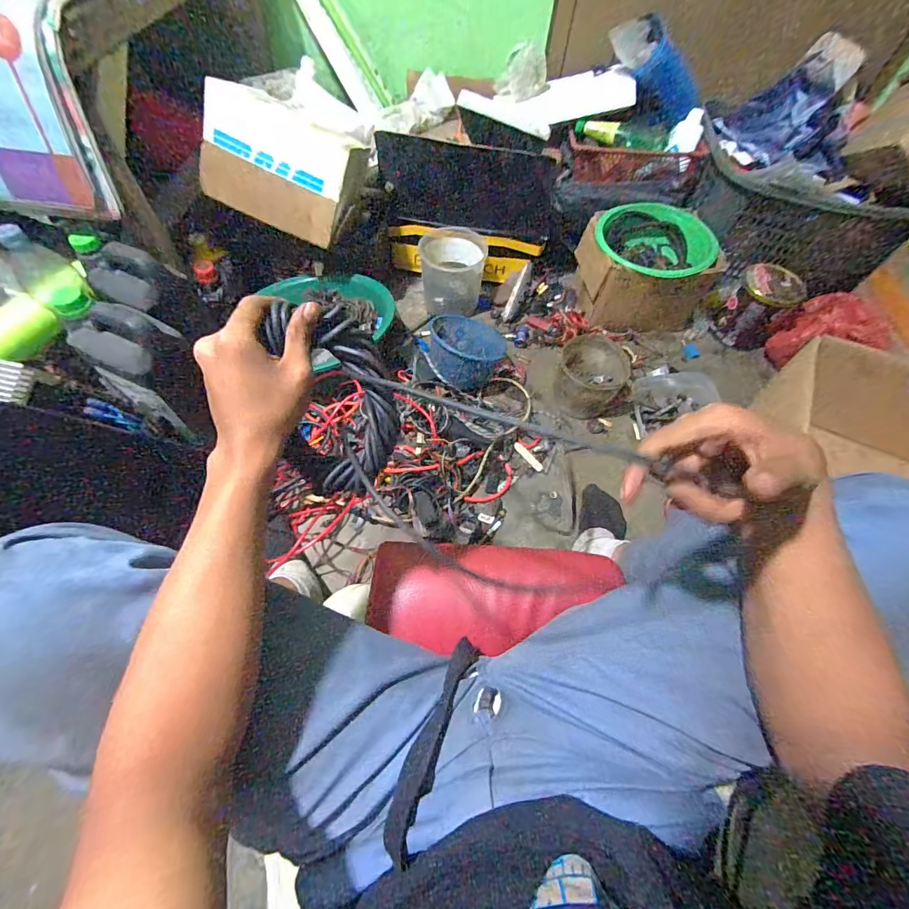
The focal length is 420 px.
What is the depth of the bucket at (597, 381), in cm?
98.2
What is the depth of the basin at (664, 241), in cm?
101.5
